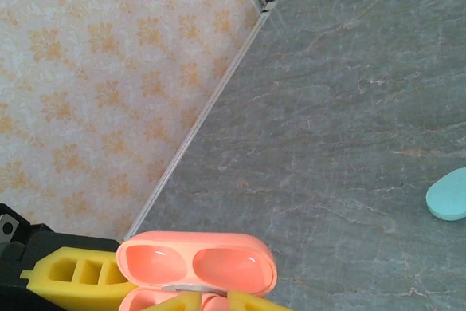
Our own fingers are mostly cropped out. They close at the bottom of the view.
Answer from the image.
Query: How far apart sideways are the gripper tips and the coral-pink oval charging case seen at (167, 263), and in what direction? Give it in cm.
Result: left: 1.8 cm
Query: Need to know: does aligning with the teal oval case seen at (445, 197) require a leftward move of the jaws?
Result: no
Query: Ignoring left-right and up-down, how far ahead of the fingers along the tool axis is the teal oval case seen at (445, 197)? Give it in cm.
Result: ~21.1 cm
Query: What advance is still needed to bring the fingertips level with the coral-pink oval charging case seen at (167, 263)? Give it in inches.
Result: ~0.9 in
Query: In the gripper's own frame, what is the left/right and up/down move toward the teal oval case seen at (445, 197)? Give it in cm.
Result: right: 23.6 cm and down: 7.3 cm
